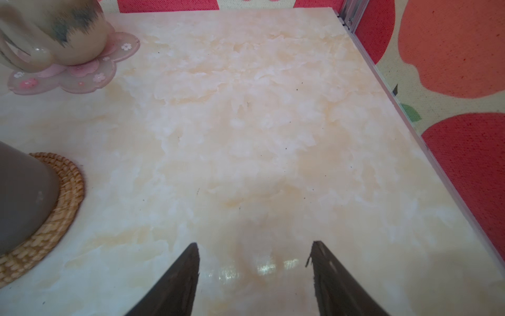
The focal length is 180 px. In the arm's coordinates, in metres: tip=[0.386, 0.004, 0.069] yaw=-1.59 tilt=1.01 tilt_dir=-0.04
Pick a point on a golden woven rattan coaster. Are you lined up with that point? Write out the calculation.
Golden woven rattan coaster: at (50, 231)
Going straight down, the gripper lands at: (250, 255)
Gap right in the image ≈ -0.160 m
Gap up in the image ≈ 0.016 m
Image right, in the arm's axes = (cos(yaw), sin(yaw)) = (cos(-1.59), sin(-1.59)) = (-0.019, -1.000)
Image up, in the arm's axes = (-sin(yaw), cos(yaw)) = (1.000, -0.019)
Move = gap right * image right + gap up * image up = -0.160 * (-0.019, -1.000) + 0.016 * (1.000, -0.019) = (0.019, 0.160) m
Goal = tip + move = (0.386, 0.004) + (0.019, 0.160) = (0.405, 0.164) m
Length of the move = sqrt(0.019^2 + 0.160^2) = 0.161 m
Lined up (within 0.02 m)? 0.161 >= 0.02, so no
